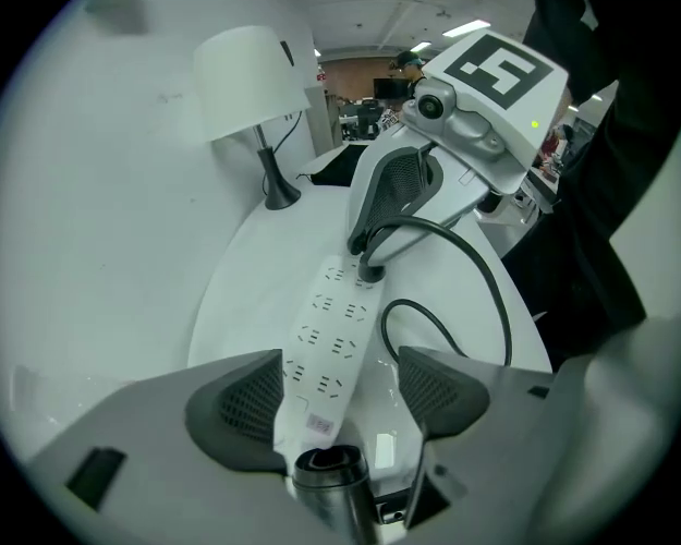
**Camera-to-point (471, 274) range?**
approx. 22.8 cm

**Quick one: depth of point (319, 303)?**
approx. 20.2 cm

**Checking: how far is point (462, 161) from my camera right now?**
approx. 8.3 cm

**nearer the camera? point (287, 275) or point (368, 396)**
point (368, 396)

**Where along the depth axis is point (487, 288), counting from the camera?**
approx. 21.0 cm

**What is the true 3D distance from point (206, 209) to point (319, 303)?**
approx. 29.3 cm

